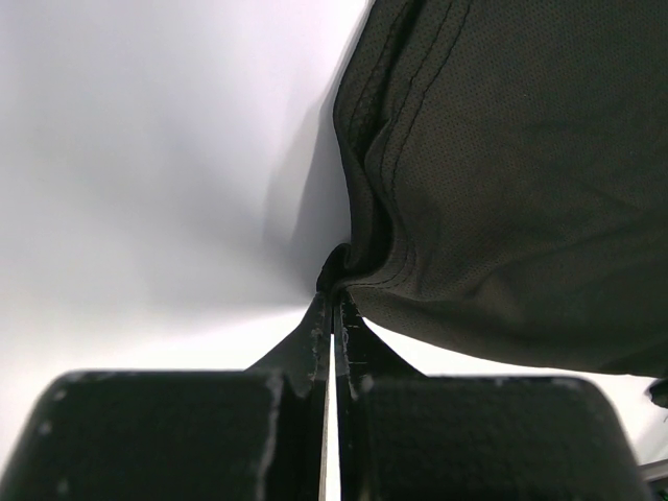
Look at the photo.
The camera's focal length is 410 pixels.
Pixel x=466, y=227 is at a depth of 16.4 cm.
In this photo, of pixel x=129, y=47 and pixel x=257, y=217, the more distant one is pixel x=257, y=217.
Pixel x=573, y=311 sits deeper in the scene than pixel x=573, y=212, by 4.7 cm.
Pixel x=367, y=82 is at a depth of 12.0 cm.
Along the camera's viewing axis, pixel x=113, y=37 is 9.5 cm out.
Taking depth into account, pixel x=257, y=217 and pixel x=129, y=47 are 5.7 cm apart.
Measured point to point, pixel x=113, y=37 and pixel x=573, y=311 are 24.8 cm apart.
